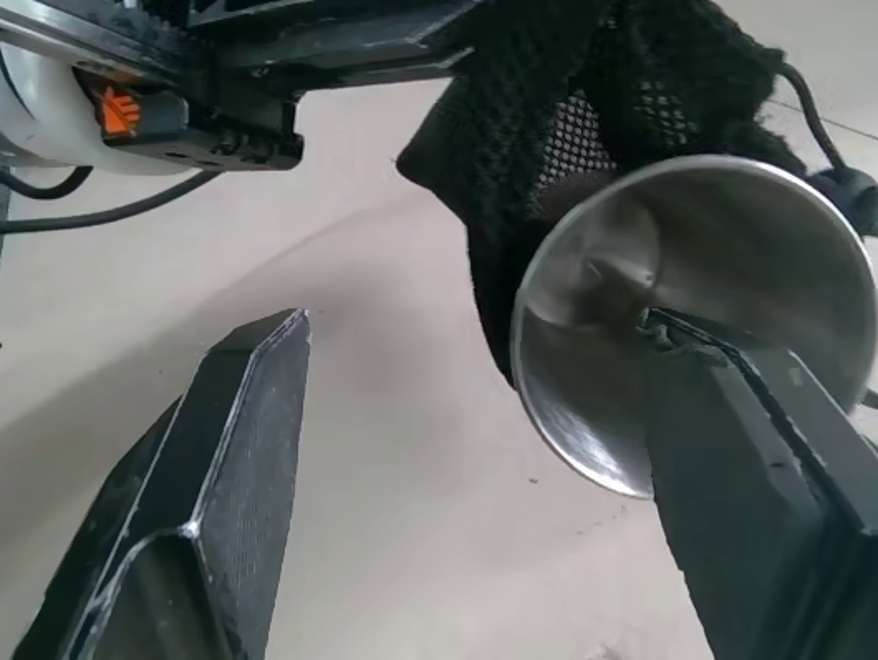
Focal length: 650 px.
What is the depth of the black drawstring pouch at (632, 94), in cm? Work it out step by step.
Actual size: about 5.4 cm
Edge pixels: (456, 214), (736, 24)
Size in pixels = sqrt((736 - 456)^2 + (214 - 24)^2) = 338 px
Depth = focal length * actual size / size in pixels = 650 * 5.4 / 338 = 10.4 cm
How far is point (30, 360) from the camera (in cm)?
32.2
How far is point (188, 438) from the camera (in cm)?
6.7
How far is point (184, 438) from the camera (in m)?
0.07
